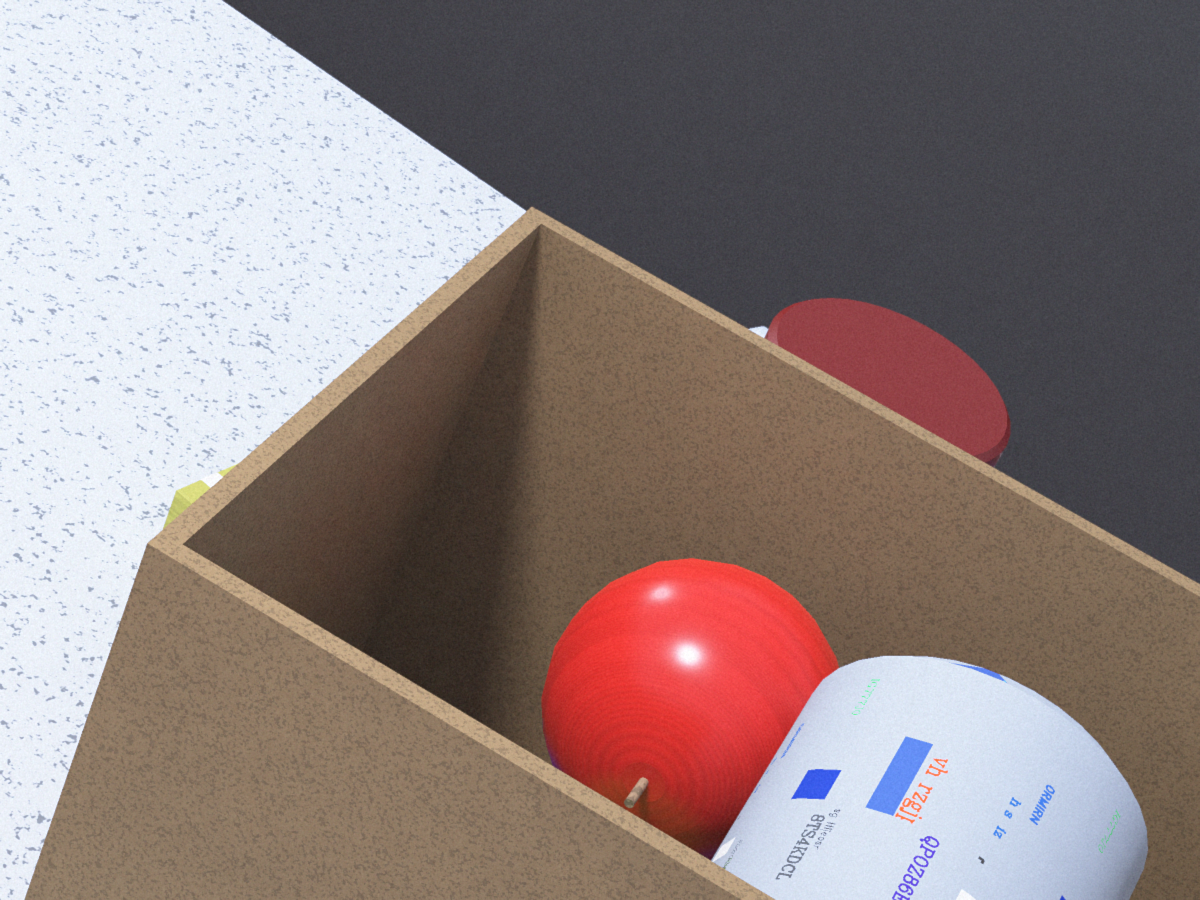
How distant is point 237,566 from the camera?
1.993 ft

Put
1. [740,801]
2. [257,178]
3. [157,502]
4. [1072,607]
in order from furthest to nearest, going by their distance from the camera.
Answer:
[257,178], [157,502], [1072,607], [740,801]

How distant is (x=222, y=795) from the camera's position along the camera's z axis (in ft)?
1.885

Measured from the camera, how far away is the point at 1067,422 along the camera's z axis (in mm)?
1276

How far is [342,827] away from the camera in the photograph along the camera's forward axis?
56.5cm

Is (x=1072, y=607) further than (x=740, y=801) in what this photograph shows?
Yes

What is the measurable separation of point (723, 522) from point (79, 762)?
0.212 m

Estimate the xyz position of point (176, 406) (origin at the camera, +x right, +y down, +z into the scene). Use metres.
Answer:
(-0.140, -0.014, 0.877)

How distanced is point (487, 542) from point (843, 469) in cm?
11.4

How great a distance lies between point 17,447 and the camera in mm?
832

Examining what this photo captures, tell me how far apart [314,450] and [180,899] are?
106mm

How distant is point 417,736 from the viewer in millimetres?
546

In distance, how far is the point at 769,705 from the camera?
25.46 inches

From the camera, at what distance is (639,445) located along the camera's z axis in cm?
72.9

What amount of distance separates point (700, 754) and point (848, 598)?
0.320 ft

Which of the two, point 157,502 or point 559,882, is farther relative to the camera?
point 157,502

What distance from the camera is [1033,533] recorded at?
694 mm

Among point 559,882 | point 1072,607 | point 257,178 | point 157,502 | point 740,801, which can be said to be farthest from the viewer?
point 257,178

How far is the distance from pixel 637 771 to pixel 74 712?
0.187 m

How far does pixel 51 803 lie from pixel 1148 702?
0.970 feet

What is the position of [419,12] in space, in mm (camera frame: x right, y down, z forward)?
(-95, -229, 1394)

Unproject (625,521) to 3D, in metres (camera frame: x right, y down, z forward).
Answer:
(0.007, 0.020, 0.742)

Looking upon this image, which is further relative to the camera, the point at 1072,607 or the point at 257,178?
the point at 257,178
